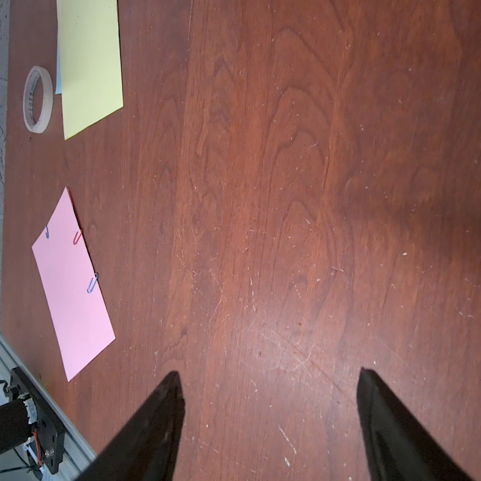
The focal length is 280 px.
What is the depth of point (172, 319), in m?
0.26
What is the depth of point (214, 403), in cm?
23.6
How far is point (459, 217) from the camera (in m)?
0.14
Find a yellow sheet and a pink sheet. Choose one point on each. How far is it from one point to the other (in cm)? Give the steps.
Yellow sheet: pixel (90, 63), depth: about 33.7 cm
Pink sheet: pixel (79, 313), depth: about 36.2 cm
Difference in the image plane: about 29.2 cm
Depth difference = 36.2 - 33.7 = 2.5 cm
Total distance = sqrt(difference in the image plane^2 + depth difference^2) = sqrt(29.2^2 + 2.5^2) = 29.3 cm
